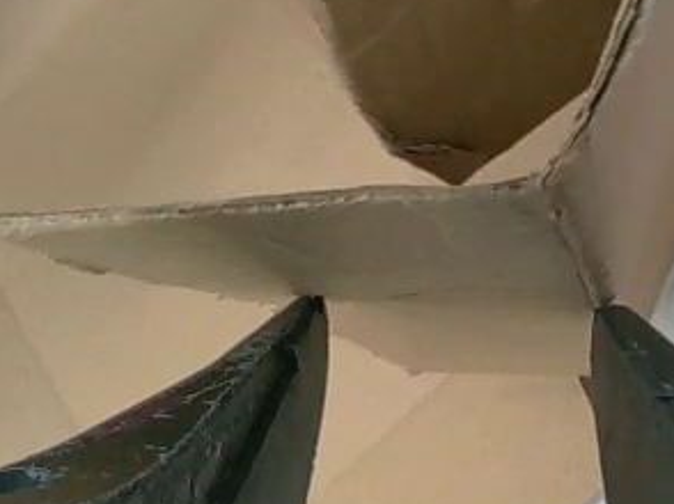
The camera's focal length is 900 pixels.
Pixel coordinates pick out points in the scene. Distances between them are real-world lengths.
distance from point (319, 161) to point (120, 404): 12.3 cm
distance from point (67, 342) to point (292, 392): 26.9 cm
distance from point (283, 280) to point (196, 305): 20.0 cm
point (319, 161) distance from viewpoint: 31.5 cm
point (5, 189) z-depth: 39.8 cm
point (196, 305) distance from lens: 34.2 cm
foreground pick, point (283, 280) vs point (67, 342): point (283, 280)
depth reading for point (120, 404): 35.7 cm
